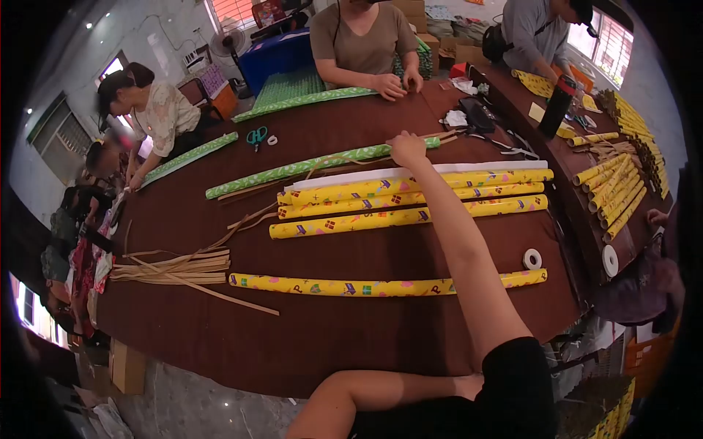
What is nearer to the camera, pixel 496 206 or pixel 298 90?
pixel 496 206

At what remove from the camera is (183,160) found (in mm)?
727

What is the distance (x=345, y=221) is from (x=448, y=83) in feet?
2.469

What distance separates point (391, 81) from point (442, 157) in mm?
364

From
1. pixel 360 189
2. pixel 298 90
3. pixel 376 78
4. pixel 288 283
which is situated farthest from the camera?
pixel 298 90

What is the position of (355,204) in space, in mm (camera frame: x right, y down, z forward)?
(9, -34, 489)

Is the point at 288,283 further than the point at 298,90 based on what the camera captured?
No

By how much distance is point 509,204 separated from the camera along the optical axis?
0.435 m

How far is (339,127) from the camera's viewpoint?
2.189ft

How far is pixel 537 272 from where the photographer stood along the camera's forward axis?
0.346 m

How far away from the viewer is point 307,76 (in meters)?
1.619

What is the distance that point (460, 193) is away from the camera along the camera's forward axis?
1.528 feet

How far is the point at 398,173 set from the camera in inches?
18.83

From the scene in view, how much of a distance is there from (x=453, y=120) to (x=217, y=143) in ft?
2.803

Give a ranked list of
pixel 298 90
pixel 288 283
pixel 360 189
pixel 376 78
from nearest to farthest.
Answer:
pixel 288 283
pixel 360 189
pixel 376 78
pixel 298 90

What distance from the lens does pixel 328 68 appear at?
76.3cm

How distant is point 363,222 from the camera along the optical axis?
46.8 cm

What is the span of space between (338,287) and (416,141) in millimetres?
356

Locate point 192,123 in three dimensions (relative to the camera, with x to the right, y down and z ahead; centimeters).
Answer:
(-77.1, -47.2, 81.7)

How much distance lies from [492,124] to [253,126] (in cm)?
86.6

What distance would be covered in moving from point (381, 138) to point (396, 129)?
6.4 centimetres

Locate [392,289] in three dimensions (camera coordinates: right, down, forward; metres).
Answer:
(0.075, 0.125, 0.390)
